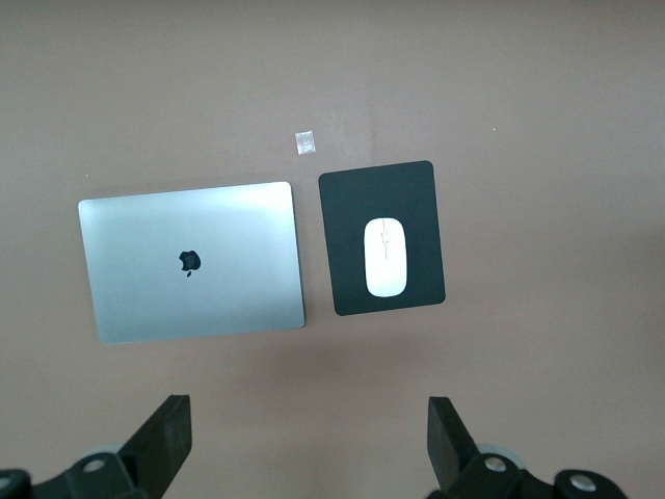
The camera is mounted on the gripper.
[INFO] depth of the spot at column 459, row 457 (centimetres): 11
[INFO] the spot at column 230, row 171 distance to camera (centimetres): 57
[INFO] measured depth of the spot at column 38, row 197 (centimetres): 57
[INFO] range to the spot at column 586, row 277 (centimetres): 59
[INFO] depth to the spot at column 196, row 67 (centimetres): 55
